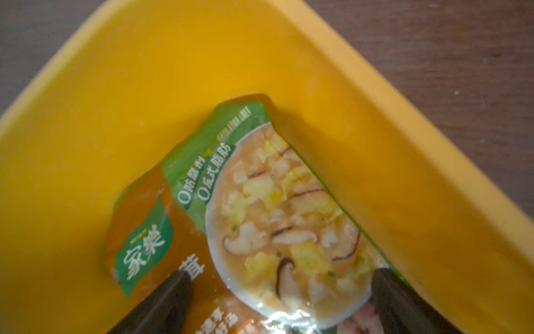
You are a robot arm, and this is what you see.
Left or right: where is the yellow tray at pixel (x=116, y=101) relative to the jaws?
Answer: Left
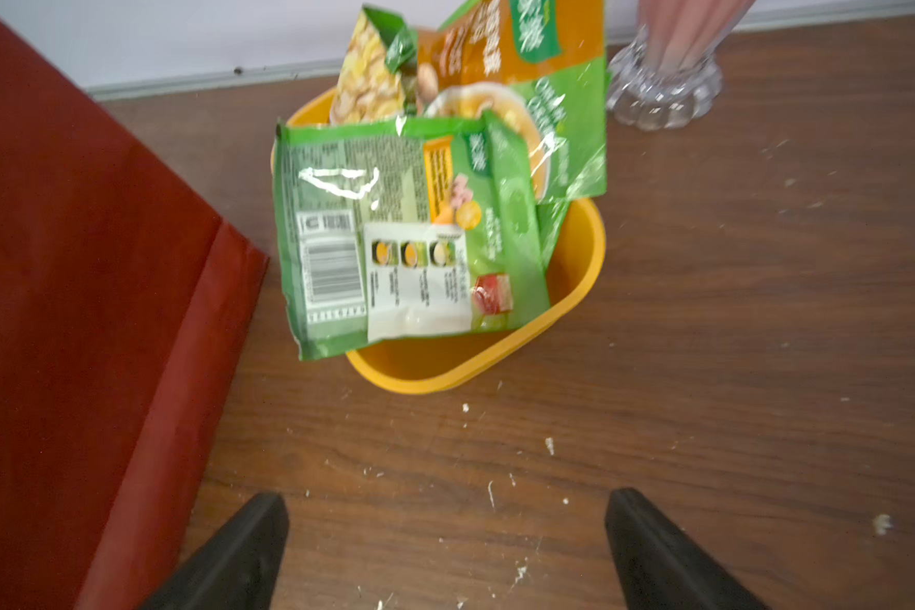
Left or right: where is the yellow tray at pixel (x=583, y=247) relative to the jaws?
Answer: Right
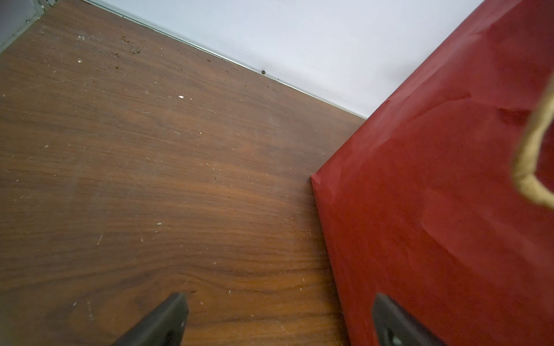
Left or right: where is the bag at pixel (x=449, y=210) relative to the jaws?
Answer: Right
